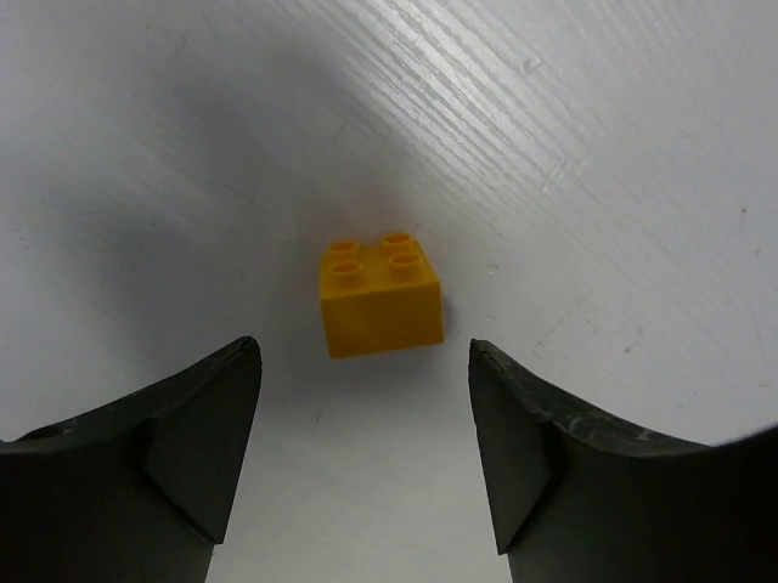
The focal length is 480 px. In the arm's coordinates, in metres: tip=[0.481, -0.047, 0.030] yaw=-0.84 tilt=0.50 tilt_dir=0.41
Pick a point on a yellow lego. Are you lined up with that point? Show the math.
Yellow lego: pixel (379, 292)
Going straight down, the gripper lands at: (357, 327)
Gap right in the image ≈ 0.003 m
Gap up in the image ≈ 0.027 m
Image right, in the arm's axes = (cos(yaw), sin(yaw)) = (cos(-0.84), sin(-0.84)) = (0.667, -0.745)
Image up, in the arm's axes = (-sin(yaw), cos(yaw)) = (0.745, 0.667)
Move = gap right · image right + gap up · image up = 0.003 · (0.667, -0.745) + 0.027 · (0.745, 0.667) = (0.022, 0.016) m
Goal = tip + move = (0.481, -0.047) + (0.022, 0.016) = (0.503, -0.031) m
Length of the move = √(0.022² + 0.016²) = 0.027 m
Lined up (within 0.02 m)? 0.027 ≥ 0.02, so no
